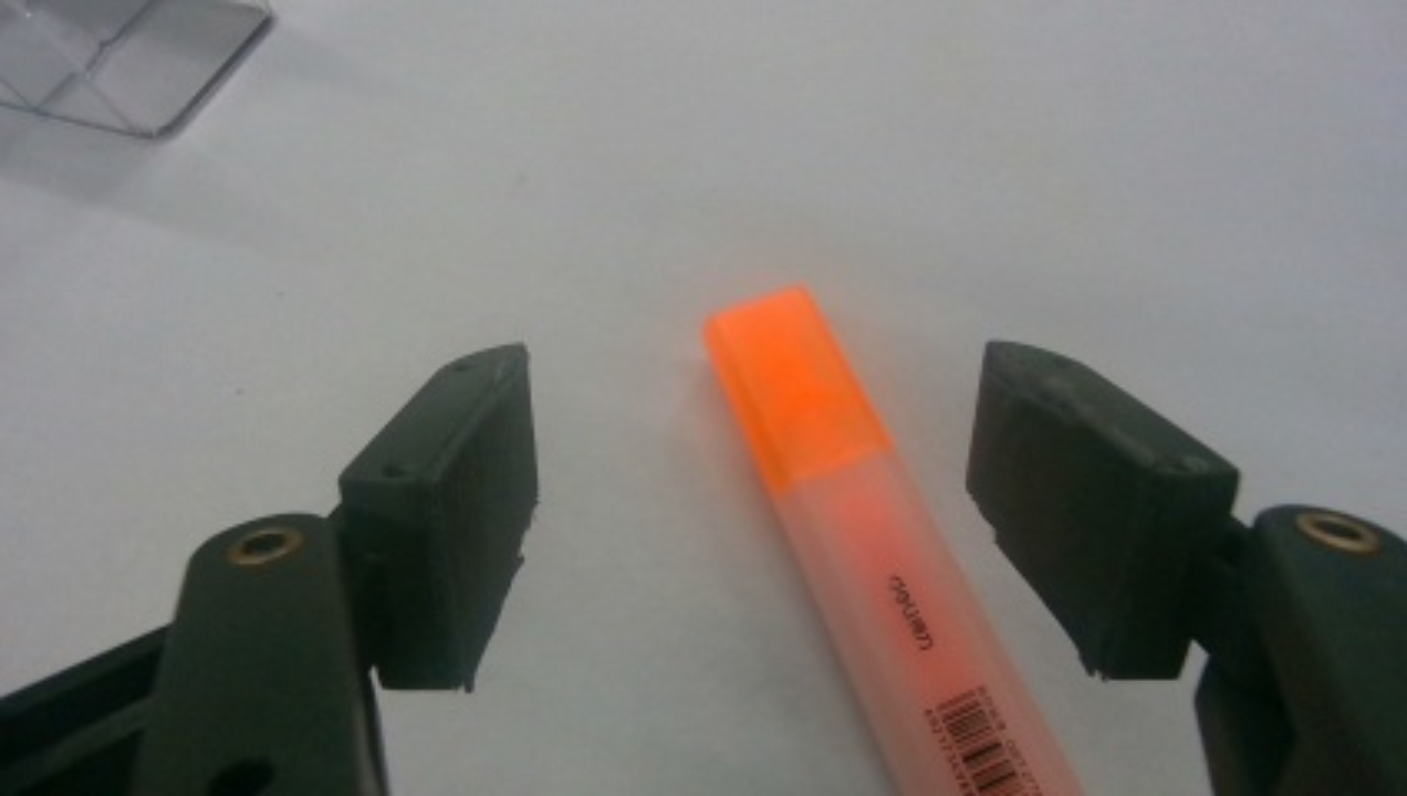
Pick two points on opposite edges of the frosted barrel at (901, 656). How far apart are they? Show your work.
Real span ~ 2.4 cm
Endpoints: (853, 683), (981, 613)
Span in pixels = sqrt((981 - 853)**2 + (683 - 613)**2) = 146 px
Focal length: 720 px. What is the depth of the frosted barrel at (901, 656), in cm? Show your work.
Depth = focal length * real span / span in pixels = 720 * 2.4 / 146 = 11.8 cm
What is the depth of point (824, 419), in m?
0.133
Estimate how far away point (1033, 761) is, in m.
0.107
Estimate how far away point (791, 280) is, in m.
0.168
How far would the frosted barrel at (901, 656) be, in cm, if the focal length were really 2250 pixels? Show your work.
Depth = focal length * real span / span in pixels = 2250 * 2.4 / 146 = 37.0 cm
